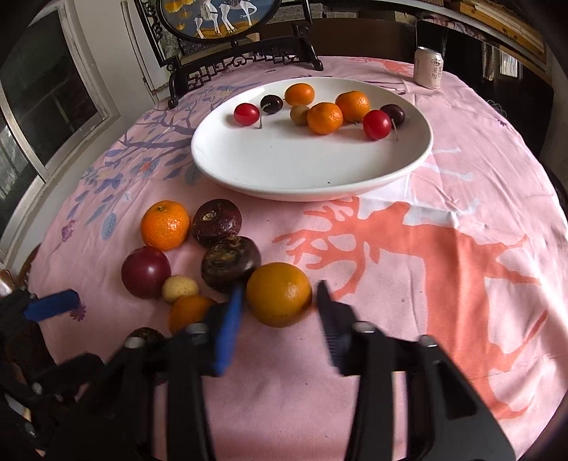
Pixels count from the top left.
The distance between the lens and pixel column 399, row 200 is 157 mm.
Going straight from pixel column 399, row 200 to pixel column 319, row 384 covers 145 mm.
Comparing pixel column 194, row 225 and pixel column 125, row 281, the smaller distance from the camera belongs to pixel column 125, row 281.
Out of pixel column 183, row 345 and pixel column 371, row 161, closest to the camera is pixel column 183, row 345.
